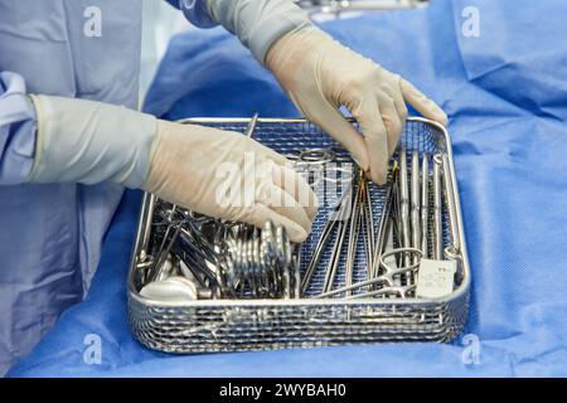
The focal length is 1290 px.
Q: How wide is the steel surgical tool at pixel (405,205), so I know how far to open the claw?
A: 0.7 centimetres
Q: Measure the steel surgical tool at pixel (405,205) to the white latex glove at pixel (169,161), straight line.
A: 19.2 centimetres
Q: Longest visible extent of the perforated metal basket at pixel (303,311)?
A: 24.2 centimetres
